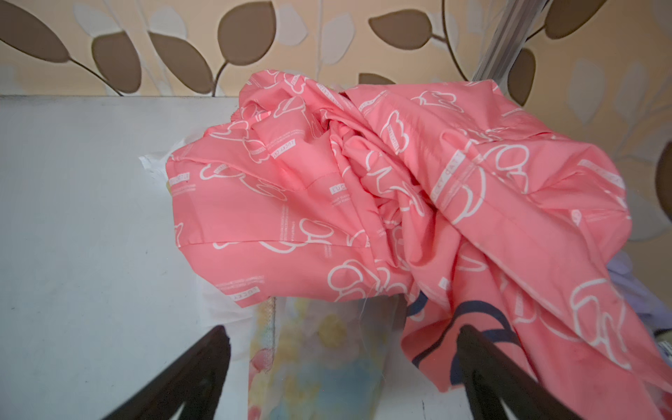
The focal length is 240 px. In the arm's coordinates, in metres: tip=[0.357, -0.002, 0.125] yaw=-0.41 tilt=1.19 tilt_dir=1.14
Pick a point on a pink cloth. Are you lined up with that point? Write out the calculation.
Pink cloth: at (414, 190)
Where the gripper would land if it went straight down: (330, 379)
Offset right in the image: about 0.057 m
Offset up in the image: about 0.099 m
Image right, in the arm's axes = (cos(yaw), sin(yaw)) = (cos(-0.41), sin(-0.41)) = (0.917, -0.399)
Image up, in the arm's axes = (-sin(yaw), cos(yaw)) = (0.399, 0.917)
Move = offset right * image right + offset up * image up = 0.057 * (0.917, -0.399) + 0.099 * (0.399, 0.917) = (0.092, 0.068) m
New position = tip + move = (0.357, -0.002) + (0.092, 0.068) = (0.449, 0.066) m
Length of the move = sqrt(0.092^2 + 0.068^2) = 0.114 m
Lined up (within 0.02 m)? 0.114 >= 0.02, so no
